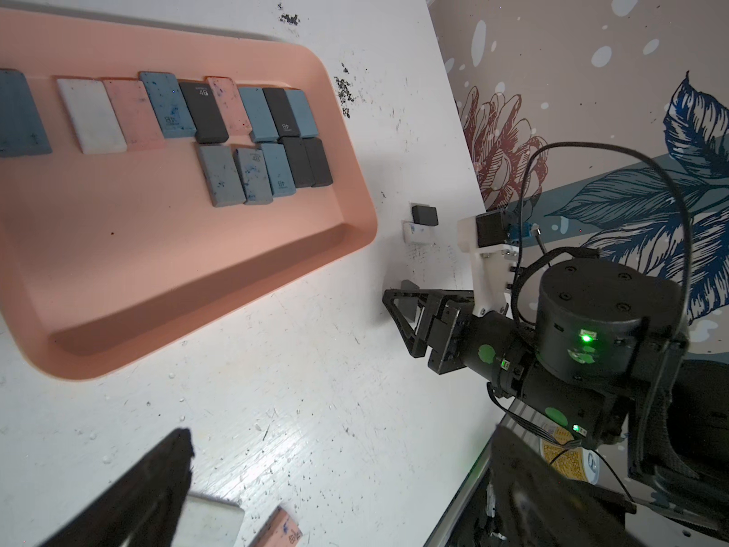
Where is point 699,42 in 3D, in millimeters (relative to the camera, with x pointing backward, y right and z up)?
(-405, 406, 265)

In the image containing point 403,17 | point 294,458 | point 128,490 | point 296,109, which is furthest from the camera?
point 403,17

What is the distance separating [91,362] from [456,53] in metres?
0.713

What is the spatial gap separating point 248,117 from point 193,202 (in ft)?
0.293

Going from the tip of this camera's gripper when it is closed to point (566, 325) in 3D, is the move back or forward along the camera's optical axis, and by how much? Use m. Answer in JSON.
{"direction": "forward", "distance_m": 0.101}

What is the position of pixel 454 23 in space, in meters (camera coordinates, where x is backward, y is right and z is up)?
(-0.594, 0.170, 0.447)

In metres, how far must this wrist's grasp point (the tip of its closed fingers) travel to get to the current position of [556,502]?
0.055

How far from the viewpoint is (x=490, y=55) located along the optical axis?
56.7cm

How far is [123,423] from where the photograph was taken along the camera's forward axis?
18.5cm

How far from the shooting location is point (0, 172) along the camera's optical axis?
0.158 metres

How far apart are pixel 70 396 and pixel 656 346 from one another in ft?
1.105

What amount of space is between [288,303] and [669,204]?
1.776ft

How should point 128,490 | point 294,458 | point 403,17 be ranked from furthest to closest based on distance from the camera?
point 403,17
point 294,458
point 128,490

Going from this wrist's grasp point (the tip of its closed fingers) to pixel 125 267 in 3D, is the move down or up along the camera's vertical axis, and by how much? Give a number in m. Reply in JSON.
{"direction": "up", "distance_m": 0.053}

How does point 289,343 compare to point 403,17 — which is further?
point 403,17

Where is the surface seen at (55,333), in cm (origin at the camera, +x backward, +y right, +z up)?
(-16.7, -18.3, -3.3)

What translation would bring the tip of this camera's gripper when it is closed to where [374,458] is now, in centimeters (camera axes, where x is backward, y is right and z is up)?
(-22.6, 1.7, -13.0)

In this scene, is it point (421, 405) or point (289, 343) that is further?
point (421, 405)

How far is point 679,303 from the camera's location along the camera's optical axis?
18.7 centimetres

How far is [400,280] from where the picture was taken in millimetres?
391

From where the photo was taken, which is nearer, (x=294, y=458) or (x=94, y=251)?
(x=94, y=251)

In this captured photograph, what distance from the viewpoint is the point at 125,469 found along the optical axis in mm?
183

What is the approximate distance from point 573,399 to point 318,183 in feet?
0.885

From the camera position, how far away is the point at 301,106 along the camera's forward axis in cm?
30.7

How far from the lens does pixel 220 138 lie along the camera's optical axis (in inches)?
9.56

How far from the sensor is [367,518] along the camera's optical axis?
0.305 m

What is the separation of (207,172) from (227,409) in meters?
0.173
